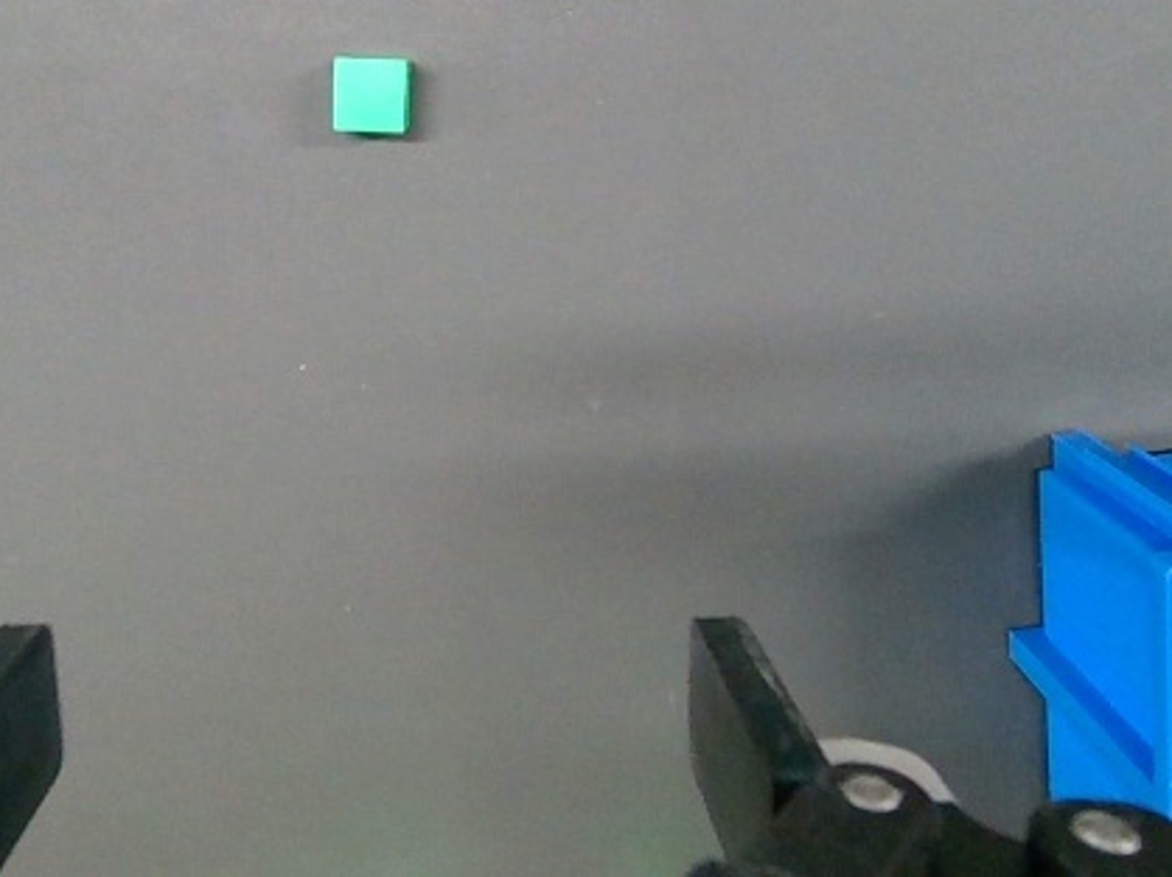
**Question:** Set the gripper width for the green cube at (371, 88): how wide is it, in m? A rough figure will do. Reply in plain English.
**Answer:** Measured across, the green cube at (371, 88) comes to 0.04 m.

